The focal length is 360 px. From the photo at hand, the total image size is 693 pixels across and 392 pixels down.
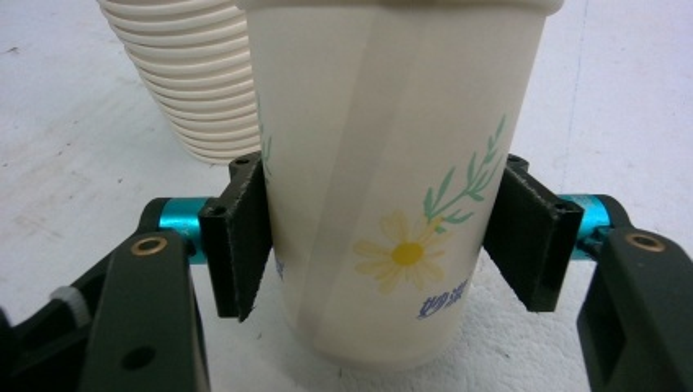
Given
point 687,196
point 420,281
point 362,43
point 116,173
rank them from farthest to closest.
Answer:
point 116,173, point 687,196, point 420,281, point 362,43

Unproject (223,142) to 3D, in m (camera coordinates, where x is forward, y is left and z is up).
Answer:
(0.158, 0.055, 0.024)

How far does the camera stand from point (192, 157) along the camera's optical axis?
174mm

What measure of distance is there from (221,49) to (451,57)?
102mm

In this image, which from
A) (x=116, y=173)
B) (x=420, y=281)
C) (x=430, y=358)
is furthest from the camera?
(x=116, y=173)

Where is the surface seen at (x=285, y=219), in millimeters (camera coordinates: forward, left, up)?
(80, 14, -5)

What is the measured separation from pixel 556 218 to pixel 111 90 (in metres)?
0.25

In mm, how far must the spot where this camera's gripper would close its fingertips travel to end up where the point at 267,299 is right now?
50

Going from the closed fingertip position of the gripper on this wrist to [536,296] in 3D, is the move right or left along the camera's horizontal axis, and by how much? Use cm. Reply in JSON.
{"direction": "right", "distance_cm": 3.3}

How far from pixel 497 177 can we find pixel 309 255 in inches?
1.74

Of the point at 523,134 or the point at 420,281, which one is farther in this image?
the point at 523,134

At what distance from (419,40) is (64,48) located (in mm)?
306

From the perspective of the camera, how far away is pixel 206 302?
122 mm

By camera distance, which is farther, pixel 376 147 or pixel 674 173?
pixel 674 173

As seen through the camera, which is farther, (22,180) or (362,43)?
(22,180)

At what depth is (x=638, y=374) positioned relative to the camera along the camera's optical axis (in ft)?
0.17

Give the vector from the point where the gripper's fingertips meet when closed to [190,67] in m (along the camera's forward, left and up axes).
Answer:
(0.018, 0.066, 0.054)

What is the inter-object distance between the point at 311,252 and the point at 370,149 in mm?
28

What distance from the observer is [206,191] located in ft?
0.52

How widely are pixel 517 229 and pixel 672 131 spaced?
141 millimetres

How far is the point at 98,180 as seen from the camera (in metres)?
0.17

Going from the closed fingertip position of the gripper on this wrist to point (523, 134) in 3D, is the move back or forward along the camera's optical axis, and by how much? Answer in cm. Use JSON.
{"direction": "forward", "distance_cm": 5.5}

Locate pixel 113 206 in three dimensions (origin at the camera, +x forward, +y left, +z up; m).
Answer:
(0.158, 0.104, -0.005)

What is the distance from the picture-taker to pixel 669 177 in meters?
0.15

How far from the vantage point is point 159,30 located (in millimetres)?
119

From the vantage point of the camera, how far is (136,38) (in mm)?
126

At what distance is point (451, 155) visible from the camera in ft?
0.21
